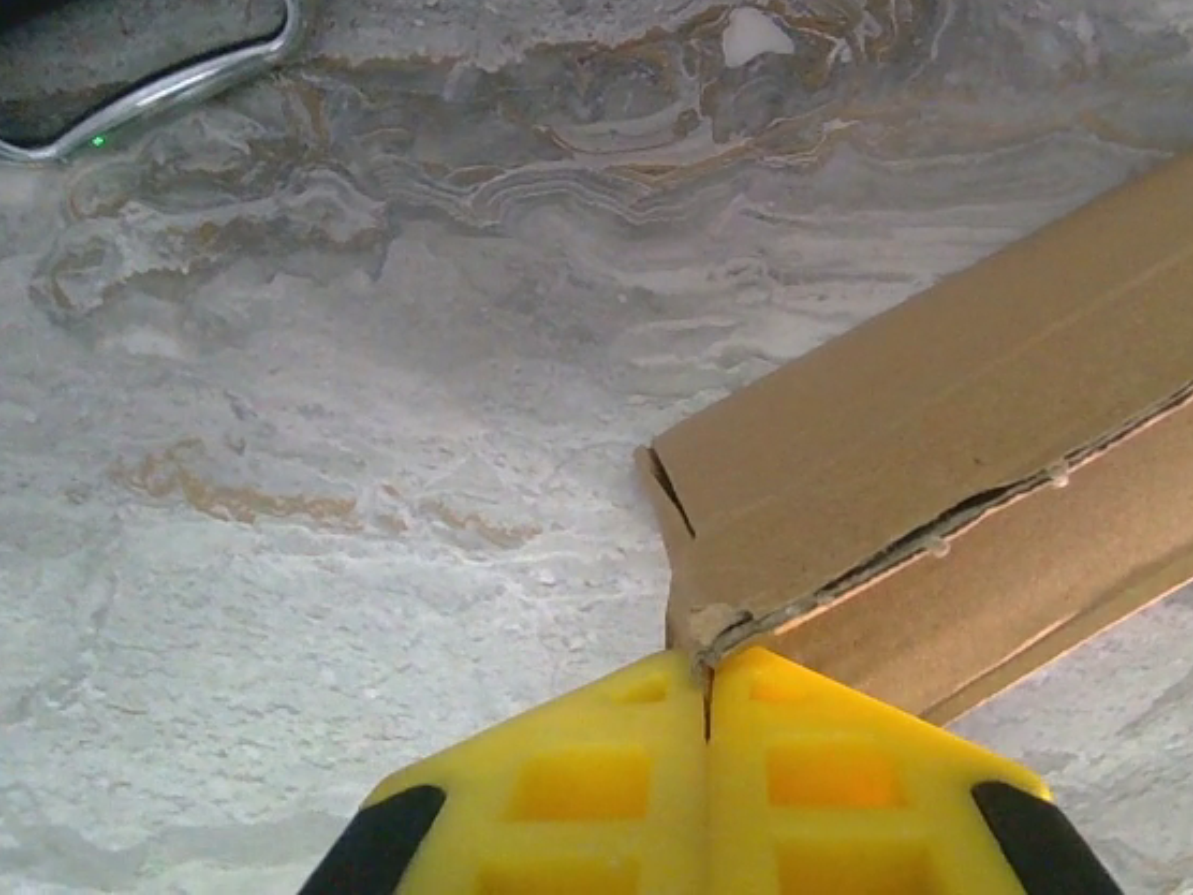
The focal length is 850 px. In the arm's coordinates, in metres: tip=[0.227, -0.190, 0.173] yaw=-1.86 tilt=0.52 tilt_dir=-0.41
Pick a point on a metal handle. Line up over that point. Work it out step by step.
Metal handle: at (187, 76)
Spot straight below the gripper: (664, 536)
Offset right in the image ~ -0.136 m
Offset up in the image ~ 0.133 m
Image right, in the arm's axes = (cos(yaw), sin(yaw)) = (cos(-1.86), sin(-1.86)) = (-0.285, -0.958)
Image up, in the arm's axes = (-sin(yaw), cos(yaw)) = (0.958, -0.285)
Move = offset right * image right + offset up * image up = -0.136 * (-0.285, -0.958) + 0.133 * (0.958, -0.285) = (0.166, 0.092) m
Goal = tip + move = (0.227, -0.190) + (0.166, 0.092) = (0.393, -0.098) m
Length of the move = sqrt(0.166**2 + 0.092**2) = 0.190 m
Lined up to begin with (within 0.02 m)? 0.190 >= 0.02, so no
